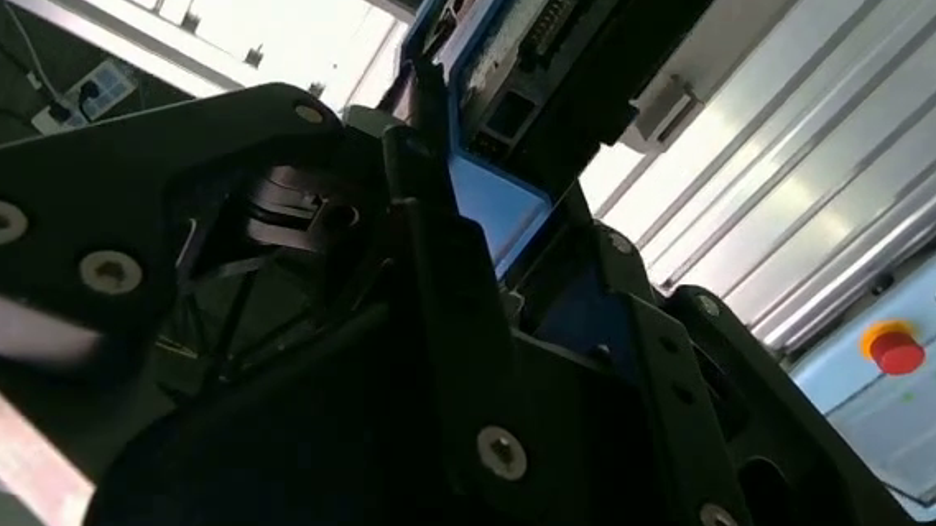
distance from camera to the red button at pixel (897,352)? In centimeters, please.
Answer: 42.2
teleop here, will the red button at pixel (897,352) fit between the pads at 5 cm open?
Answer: Yes.
